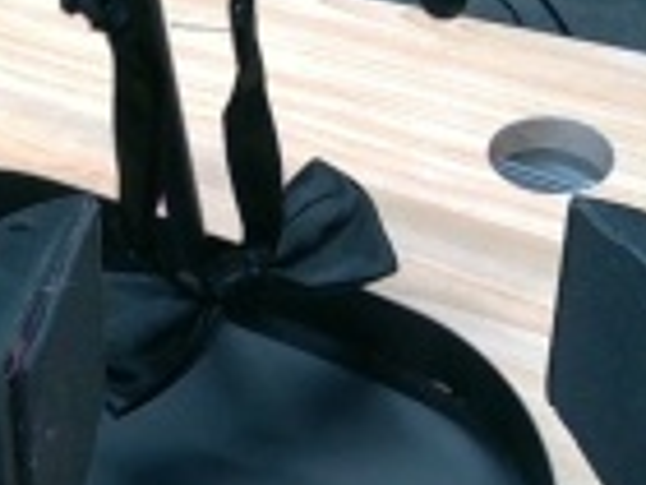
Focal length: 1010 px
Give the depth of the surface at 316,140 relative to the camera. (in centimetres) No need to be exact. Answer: 43 centimetres
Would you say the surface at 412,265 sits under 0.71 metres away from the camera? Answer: yes
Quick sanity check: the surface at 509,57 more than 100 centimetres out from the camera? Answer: no
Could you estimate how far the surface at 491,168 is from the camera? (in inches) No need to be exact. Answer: 16 inches
